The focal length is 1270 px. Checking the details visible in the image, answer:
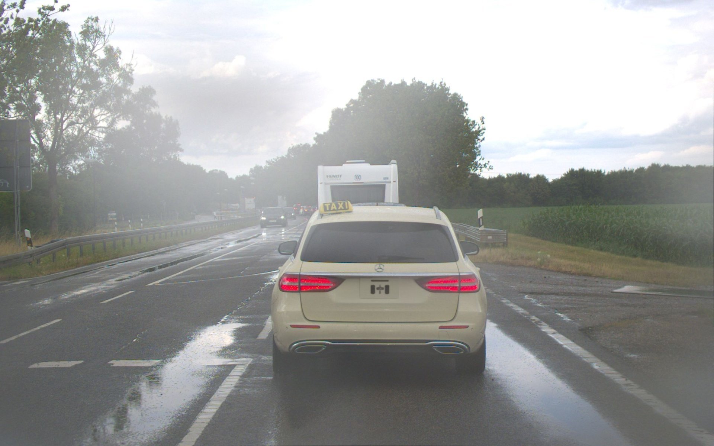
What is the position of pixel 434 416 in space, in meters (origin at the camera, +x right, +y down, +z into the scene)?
(0.60, 1.48, 9.60)

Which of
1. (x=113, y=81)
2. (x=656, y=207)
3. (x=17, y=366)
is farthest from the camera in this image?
(x=113, y=81)

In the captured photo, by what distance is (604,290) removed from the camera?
22.6m

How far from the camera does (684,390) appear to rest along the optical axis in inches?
425

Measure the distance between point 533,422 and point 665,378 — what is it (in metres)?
2.99

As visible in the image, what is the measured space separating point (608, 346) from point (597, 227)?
143ft

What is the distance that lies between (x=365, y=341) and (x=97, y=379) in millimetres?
2844

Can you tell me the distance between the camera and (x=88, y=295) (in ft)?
73.5

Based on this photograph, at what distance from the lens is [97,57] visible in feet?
205

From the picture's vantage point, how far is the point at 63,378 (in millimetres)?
11305

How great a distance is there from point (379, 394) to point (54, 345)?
5.56 m

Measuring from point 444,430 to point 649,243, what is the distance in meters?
39.7

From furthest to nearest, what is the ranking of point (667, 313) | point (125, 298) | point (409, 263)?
1. point (125, 298)
2. point (667, 313)
3. point (409, 263)

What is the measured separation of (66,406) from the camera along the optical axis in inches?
389

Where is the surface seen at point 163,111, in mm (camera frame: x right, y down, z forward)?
(-9268, -5155, 61889)

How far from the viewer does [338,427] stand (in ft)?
32.3

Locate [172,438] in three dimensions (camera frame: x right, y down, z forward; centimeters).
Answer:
(-119, 143, 831)

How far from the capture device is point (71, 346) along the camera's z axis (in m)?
14.1

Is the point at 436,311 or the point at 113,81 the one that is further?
the point at 113,81

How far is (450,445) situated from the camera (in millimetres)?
8210

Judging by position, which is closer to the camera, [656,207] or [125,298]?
[125,298]

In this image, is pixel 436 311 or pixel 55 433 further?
pixel 436 311

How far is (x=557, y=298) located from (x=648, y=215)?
93.0 feet
